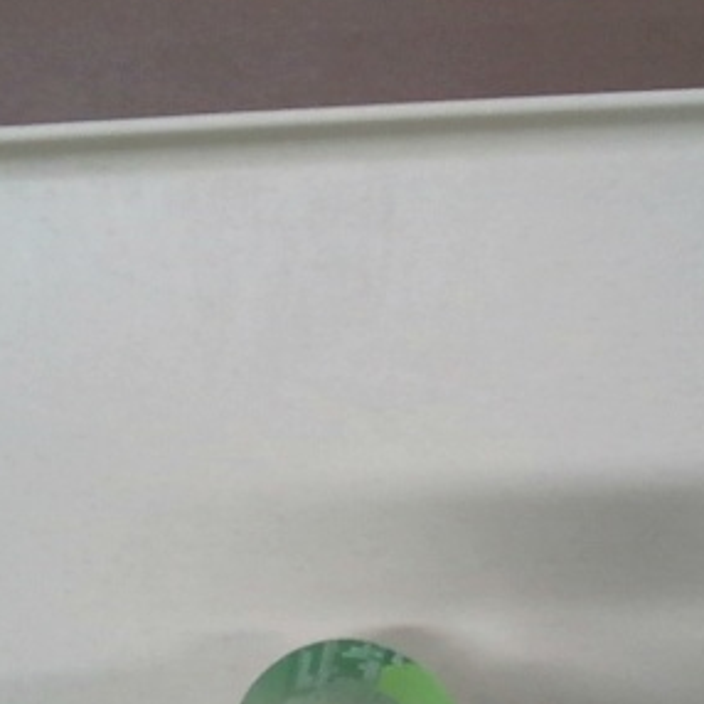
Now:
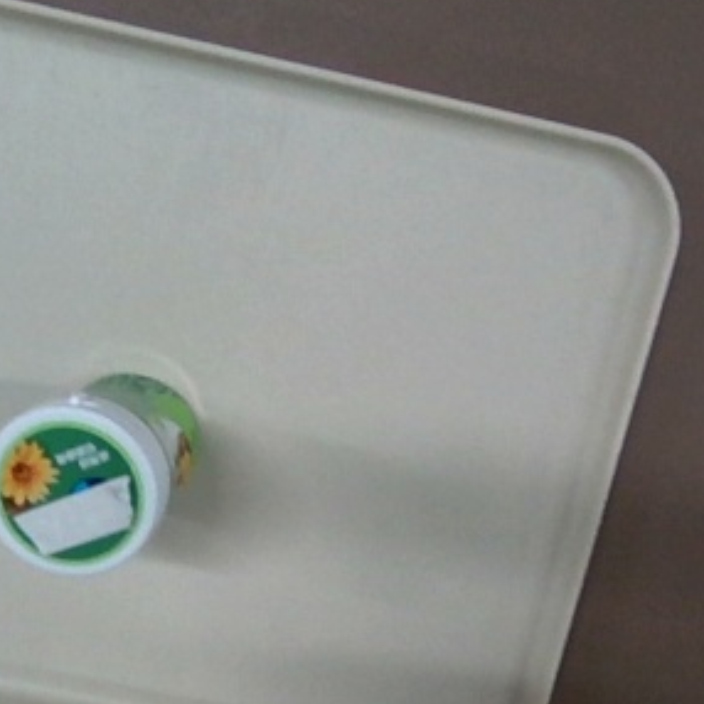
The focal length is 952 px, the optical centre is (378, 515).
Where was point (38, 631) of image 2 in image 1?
out of view
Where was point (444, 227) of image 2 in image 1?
[664, 288]
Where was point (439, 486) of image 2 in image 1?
out of view
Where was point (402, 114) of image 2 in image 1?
[563, 137]
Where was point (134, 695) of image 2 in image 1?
out of view
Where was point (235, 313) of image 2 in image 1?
[376, 492]
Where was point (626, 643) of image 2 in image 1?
out of view
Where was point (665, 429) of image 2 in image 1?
out of view
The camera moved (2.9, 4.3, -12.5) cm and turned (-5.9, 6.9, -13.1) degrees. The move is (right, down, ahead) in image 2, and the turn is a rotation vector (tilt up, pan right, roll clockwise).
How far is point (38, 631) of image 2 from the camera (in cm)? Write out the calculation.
In image 1: out of view, so can't triangulate
Depth by eye ≈ 39.1 cm
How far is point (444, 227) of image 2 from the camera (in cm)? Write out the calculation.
In image 1: (664, 288)
Lens distortion: small
Without the rotation = (664, 288) rotated by (5.9, -6.9, 13.1) degrees = (604, 250)
Shift in x = 604 − 444 = 160 px
Pixels from centre = 604 − 378 = 226 px
Depth = (focal length × move right − pixels from centre × move ahead) / shift = (952 × 2.9 − 226 × (-12.5)) / 160 = (2760.8 − (-2825)) / 160 = 5585.8 / 160 = 34.9 cm
